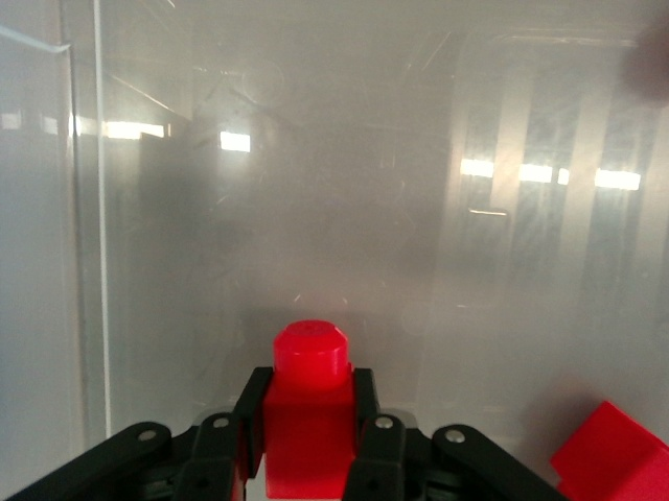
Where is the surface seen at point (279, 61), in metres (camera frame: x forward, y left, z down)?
(0.153, 0.022, -0.074)

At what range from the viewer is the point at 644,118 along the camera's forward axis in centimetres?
15.3

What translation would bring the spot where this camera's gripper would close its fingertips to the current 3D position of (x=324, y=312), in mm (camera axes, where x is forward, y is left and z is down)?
(5, -5, -38)

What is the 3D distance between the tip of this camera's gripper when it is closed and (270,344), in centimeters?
3.1

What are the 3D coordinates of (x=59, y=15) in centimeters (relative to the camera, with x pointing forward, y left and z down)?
(15.3, 10.6, -9.1)

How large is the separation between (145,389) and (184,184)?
0.303ft

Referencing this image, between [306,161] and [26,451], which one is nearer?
[306,161]

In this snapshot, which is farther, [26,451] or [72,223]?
[26,451]

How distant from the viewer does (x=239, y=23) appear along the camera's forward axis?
15.1cm

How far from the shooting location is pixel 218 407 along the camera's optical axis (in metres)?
0.178

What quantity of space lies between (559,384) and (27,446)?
241 mm

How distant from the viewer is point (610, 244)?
0.161m

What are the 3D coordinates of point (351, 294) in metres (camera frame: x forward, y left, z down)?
(0.167, -0.006, 0.016)

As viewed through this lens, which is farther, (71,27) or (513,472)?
(71,27)

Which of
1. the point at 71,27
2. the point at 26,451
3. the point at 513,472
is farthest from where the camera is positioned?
the point at 26,451

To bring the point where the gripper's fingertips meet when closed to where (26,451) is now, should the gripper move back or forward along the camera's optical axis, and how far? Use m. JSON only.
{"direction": "forward", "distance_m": 0.022}

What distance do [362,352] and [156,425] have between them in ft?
0.278

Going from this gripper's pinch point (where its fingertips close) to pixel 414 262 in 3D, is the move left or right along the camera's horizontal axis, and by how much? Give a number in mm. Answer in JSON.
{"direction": "right", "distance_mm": 41}

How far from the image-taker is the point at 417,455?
0.110 m

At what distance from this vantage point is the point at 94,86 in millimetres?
156

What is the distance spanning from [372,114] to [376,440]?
114 millimetres

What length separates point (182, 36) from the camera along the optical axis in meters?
0.152

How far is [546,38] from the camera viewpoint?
0.149 meters

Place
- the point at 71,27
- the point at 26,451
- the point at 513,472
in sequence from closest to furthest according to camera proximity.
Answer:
1. the point at 513,472
2. the point at 71,27
3. the point at 26,451

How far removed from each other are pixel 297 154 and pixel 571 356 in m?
0.141

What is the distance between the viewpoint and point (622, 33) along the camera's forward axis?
0.148 meters
